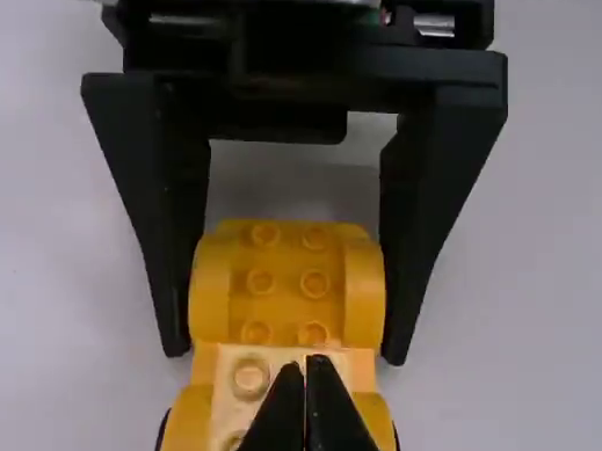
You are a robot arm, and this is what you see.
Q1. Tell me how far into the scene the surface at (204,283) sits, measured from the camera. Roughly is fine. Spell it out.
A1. one hundred thirty millimetres

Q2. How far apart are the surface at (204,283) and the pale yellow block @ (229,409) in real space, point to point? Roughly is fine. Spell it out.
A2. thirty-seven millimetres

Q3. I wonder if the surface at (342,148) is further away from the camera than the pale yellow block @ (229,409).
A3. yes

